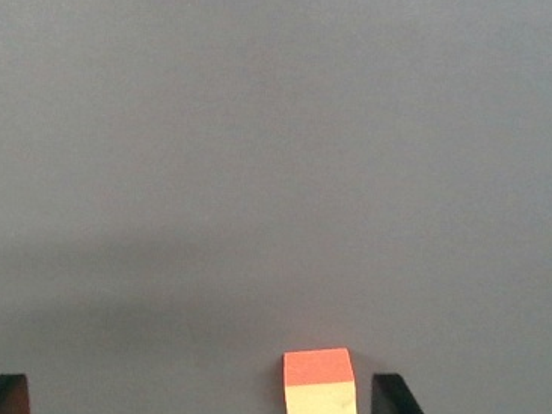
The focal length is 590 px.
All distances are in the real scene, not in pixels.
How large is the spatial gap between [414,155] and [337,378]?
0.677 feet

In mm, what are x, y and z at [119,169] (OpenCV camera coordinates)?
(-144, -35, 526)

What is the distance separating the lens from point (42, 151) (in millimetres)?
523

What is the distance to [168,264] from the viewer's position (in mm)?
548

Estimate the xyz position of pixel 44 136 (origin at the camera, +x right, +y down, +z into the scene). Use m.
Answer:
(-0.213, -0.065, 0.519)

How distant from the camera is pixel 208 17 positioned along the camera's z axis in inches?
19.47

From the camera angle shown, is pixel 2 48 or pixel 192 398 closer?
pixel 2 48

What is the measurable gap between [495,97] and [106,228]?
0.366m

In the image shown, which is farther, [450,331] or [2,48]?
[450,331]

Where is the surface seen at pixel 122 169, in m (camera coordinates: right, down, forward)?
(-0.141, -0.035, 0.526)

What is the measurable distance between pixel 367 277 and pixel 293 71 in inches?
7.89

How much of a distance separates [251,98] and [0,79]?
0.228 metres

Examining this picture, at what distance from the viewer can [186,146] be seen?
0.521 metres

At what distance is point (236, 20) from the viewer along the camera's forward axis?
1.625 feet

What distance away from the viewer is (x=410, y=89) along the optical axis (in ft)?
1.671

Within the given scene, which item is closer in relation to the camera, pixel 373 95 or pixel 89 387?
pixel 373 95

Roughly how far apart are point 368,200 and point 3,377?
0.419 metres

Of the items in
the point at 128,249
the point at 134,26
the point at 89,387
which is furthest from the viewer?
the point at 89,387

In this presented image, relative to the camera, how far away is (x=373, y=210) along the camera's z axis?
1.755ft

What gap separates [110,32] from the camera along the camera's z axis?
0.497 metres

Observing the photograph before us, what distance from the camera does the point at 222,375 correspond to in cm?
57.5

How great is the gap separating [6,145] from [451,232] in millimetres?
415

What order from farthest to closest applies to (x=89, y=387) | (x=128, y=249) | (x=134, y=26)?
1. (x=89, y=387)
2. (x=128, y=249)
3. (x=134, y=26)
